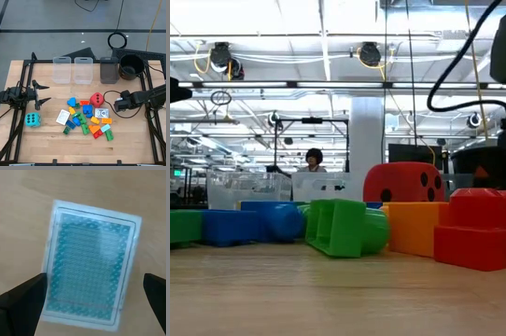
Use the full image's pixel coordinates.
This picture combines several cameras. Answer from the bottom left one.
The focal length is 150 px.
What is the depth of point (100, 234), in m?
0.11
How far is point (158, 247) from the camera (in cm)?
13.1
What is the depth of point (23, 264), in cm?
12.9
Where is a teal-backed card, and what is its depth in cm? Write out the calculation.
Position in the image: (92, 262)
Opposite edges: (75, 325), (98, 208)
Apparent size = sqrt((98 - 75)**2 + (325 - 208)**2) = 119 px
Actual size ~ 9.2 cm
Depth = focal length * actual size / apparent size = 150 * 9.2 / 119 = 11.6 cm
